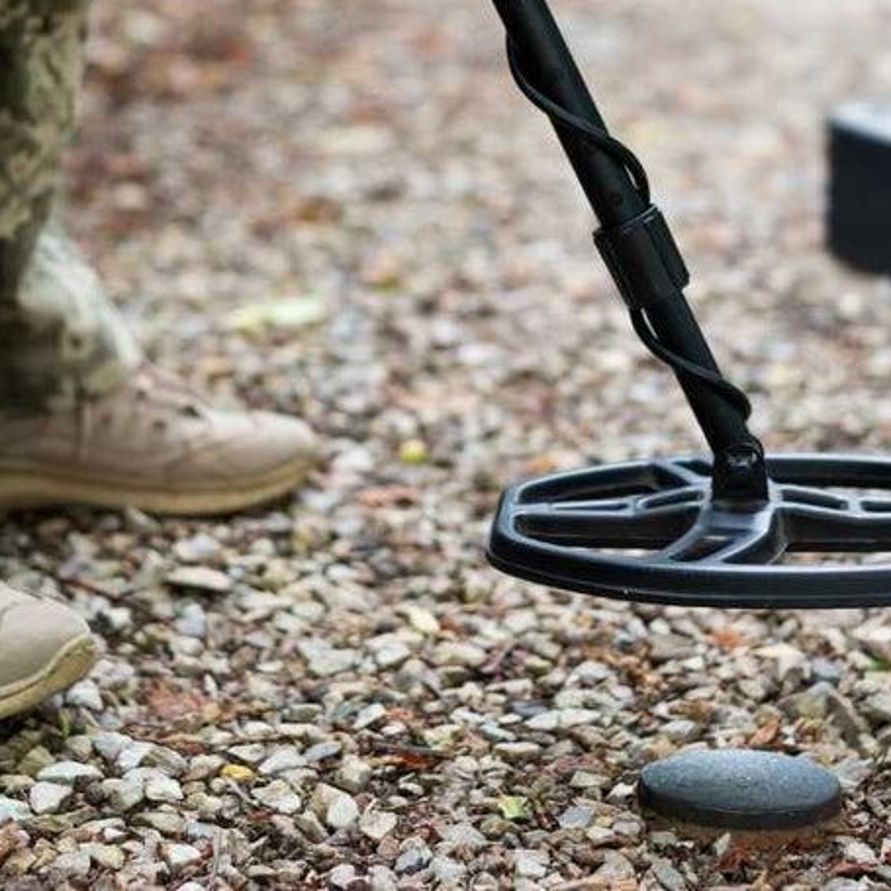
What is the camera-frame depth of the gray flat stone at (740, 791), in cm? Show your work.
Opposite edges: (638, 790), (841, 790)
Physical size across the line of sight ≈ 15.4 cm
Size in pixels = 841 - 638 = 203 px
Focal length ≈ 2100 px
Distance from the camera = focal length × physical size / size in pixels = 2100 × 15.4 / 203 = 159.3 cm
